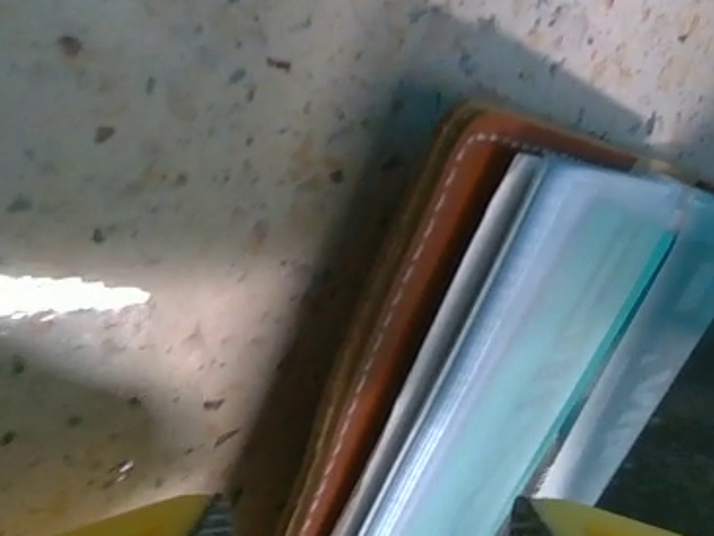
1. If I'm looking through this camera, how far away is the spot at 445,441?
approximately 0.105 metres
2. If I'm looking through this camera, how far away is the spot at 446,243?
approximately 0.088 metres
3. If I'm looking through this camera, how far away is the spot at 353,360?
approximately 0.095 metres
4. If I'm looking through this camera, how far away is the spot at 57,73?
approximately 0.061 metres
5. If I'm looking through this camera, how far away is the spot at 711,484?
approximately 0.158 metres
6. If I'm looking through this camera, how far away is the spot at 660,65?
approximately 0.129 metres
